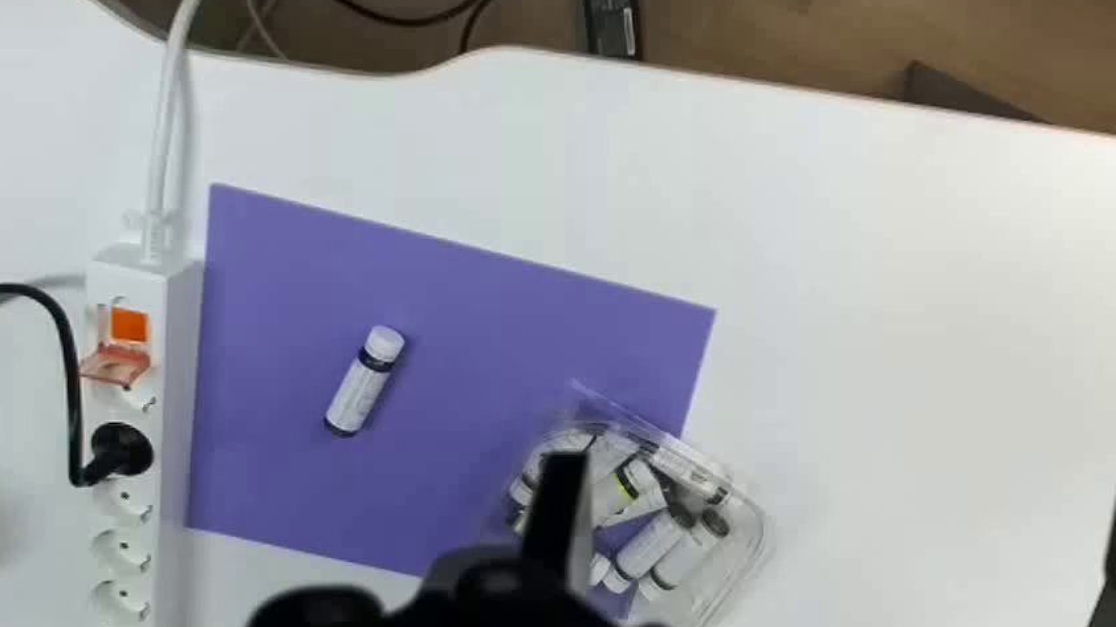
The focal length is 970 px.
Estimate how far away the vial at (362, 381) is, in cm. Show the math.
Actual size ≈ 8.2 cm
Edges: (337, 434), (390, 327)
Apparent size = √((390 - 337)² + (434 - 327)²) = 119 px
Distance = focal length × actual size / apparent size = 970 × 8.2 / 119 = 66.8 cm
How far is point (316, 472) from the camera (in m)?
0.69
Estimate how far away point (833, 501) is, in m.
0.70
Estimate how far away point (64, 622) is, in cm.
74.1
